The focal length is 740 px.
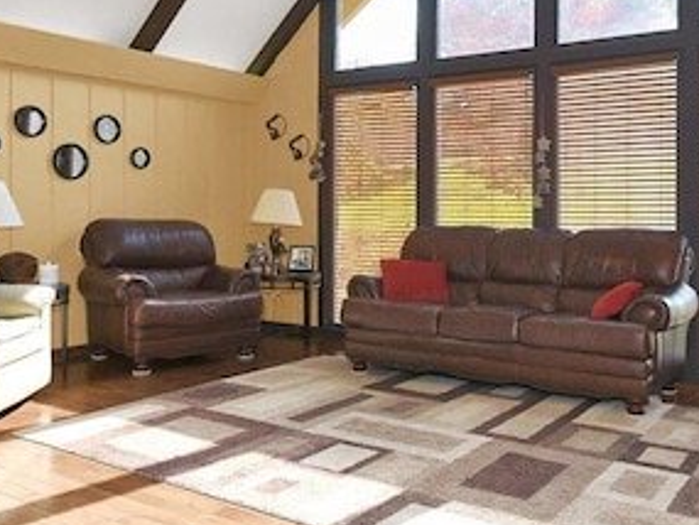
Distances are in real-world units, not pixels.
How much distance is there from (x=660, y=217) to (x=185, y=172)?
428 centimetres

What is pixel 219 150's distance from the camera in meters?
7.42

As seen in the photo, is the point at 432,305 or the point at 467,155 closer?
the point at 432,305

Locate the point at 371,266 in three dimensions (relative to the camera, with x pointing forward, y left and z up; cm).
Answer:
(686, -23, -2)

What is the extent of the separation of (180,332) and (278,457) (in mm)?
2189

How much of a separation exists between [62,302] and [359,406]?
8.06ft

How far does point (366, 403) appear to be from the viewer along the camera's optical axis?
4487 millimetres

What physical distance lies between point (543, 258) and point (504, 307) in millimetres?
493

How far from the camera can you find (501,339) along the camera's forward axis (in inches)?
179

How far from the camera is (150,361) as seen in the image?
568cm

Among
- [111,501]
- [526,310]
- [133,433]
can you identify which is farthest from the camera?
[526,310]

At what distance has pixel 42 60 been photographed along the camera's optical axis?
578 cm

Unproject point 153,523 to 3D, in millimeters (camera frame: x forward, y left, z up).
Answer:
(2910, 704, -955)

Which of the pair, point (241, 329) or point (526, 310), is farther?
point (241, 329)

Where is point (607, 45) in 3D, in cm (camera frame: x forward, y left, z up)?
(525, -192, 162)

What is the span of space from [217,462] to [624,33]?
13.3 ft

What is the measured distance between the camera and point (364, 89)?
6.74 meters

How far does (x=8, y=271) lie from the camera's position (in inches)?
220

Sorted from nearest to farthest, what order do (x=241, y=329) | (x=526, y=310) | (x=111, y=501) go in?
1. (x=111, y=501)
2. (x=526, y=310)
3. (x=241, y=329)

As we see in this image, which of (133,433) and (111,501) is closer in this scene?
(111,501)

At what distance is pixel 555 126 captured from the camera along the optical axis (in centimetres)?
558

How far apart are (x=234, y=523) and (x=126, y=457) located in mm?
975

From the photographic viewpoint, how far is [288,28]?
7206mm
